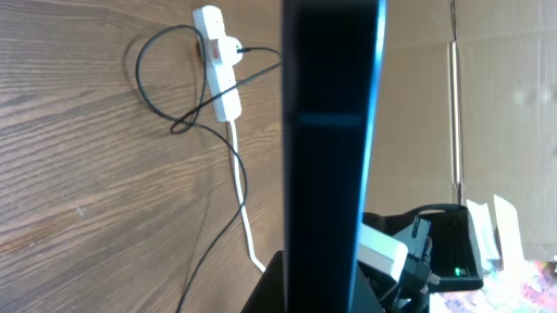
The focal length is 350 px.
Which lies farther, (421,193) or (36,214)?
(421,193)

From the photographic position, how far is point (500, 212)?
92.0 cm

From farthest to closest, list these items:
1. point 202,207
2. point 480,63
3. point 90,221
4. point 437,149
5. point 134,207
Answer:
point 437,149 > point 480,63 > point 202,207 > point 134,207 > point 90,221

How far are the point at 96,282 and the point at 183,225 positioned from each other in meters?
0.16

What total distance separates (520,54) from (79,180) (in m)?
0.95

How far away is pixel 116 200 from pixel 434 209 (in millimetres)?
381

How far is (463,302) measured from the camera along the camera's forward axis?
1.02m

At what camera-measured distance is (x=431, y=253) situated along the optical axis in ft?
0.95

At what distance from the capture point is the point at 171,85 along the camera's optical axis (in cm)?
56.6

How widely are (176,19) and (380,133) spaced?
2.091 feet

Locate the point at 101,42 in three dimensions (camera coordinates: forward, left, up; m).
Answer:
(0.452, 0.220, 0.143)

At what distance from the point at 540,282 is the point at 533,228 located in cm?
15.7

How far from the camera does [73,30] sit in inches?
16.51

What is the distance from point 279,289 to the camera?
7.2 centimetres

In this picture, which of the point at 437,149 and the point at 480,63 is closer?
the point at 480,63

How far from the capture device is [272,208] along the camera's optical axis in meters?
0.88

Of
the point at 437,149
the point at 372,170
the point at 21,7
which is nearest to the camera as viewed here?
the point at 21,7

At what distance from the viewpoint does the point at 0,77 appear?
35.2 centimetres

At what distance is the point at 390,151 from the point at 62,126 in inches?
32.07

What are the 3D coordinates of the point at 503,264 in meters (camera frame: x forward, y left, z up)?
(0.950, -0.628, -0.303)

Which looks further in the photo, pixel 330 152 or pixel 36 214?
pixel 36 214

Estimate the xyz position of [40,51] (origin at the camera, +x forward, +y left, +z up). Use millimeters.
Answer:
(385, 250, 111)

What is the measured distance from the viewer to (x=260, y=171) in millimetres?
832
